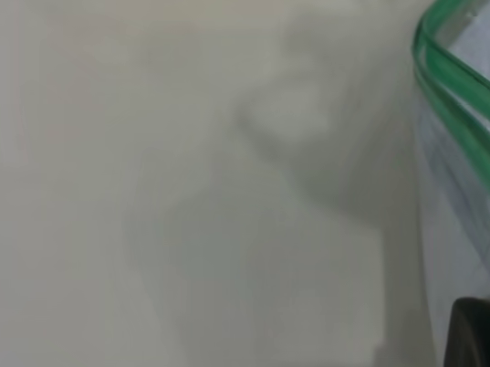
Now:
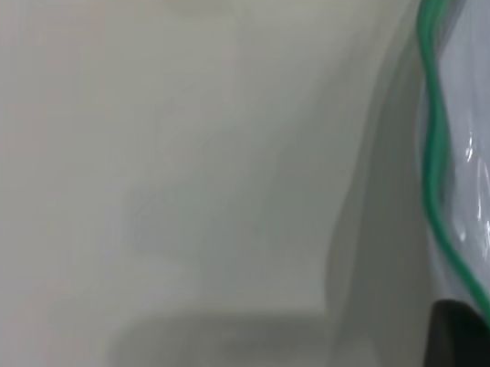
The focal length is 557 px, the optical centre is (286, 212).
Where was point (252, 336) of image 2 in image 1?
out of view
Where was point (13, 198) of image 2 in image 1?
out of view
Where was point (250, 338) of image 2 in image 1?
out of view
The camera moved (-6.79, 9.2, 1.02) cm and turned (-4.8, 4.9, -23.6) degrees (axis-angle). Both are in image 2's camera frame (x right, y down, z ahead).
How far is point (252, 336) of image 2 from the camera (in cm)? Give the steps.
Same point in image 1: out of view, so can't triangulate
Estimated depth ~ 20.9 cm
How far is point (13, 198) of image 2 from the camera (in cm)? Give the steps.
Same point in image 1: out of view, so can't triangulate
Estimated depth ~ 21.5 cm
